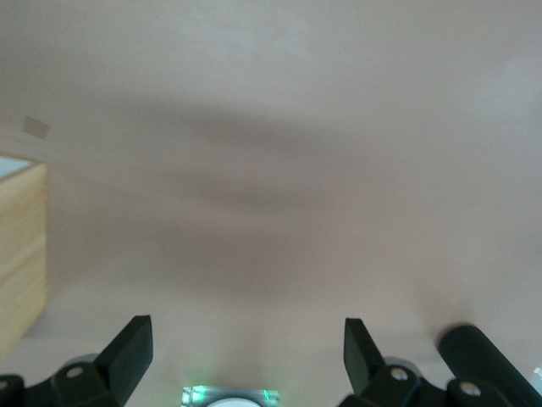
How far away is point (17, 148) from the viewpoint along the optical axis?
0.45 m

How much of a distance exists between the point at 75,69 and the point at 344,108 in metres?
0.36

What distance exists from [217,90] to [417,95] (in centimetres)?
28.7

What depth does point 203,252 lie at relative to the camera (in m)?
0.54

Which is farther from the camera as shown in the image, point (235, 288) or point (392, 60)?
point (235, 288)

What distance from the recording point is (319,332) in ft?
2.06

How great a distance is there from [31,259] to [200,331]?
0.966ft

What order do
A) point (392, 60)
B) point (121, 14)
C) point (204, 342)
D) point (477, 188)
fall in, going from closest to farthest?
1. point (121, 14)
2. point (392, 60)
3. point (477, 188)
4. point (204, 342)

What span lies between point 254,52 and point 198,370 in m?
0.57

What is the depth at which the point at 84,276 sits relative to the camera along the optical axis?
53.6 centimetres

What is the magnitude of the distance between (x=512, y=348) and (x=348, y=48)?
711mm

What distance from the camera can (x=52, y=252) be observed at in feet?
1.69

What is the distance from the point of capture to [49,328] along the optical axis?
56.7 cm

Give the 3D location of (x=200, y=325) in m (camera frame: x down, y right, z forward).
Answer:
(0.219, -0.133, 0.595)

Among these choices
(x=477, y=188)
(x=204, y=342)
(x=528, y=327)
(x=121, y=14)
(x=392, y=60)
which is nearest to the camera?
(x=121, y=14)

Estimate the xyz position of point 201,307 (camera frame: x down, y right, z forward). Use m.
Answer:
(0.182, -0.128, 0.580)

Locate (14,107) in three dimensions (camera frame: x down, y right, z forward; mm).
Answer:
(-129, -342, 430)

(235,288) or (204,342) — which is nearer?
(235,288)

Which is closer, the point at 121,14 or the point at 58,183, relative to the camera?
the point at 121,14

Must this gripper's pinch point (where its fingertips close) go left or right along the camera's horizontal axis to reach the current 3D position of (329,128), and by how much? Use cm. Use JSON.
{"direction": "right", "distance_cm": 9.4}

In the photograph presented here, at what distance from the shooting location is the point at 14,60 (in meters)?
0.41

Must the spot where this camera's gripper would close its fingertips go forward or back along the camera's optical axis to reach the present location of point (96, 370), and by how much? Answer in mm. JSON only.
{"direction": "back", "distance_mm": 52}

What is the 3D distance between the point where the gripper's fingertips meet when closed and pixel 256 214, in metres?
0.36

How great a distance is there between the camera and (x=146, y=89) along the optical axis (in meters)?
0.44

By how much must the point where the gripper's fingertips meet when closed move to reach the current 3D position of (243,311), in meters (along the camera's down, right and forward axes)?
(0.133, -0.043, 0.428)

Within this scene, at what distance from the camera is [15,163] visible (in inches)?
17.14
